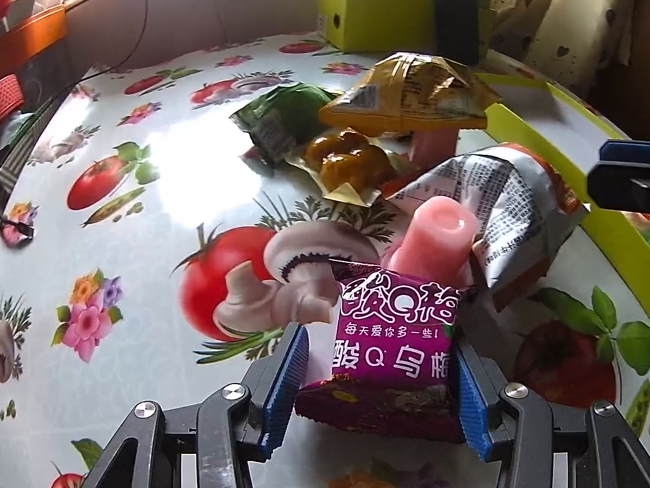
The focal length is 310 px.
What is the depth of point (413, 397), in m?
0.09
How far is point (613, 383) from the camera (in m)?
0.12
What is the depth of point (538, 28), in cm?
62.8
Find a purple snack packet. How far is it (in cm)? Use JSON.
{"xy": [386, 386], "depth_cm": 9.0}
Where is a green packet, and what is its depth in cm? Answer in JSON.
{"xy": [281, 119], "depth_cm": 19.4}
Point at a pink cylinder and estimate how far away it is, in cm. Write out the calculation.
Location: (433, 250)
Edge pixels: (407, 230), (471, 248)
Size in the image = √((471 − 407)² + (248 − 230)²) = 66 px
True size ≈ 2.6 cm
Depth = focal length × true size ÷ size in the image = 310 × 2.6 ÷ 66 = 12.2 cm
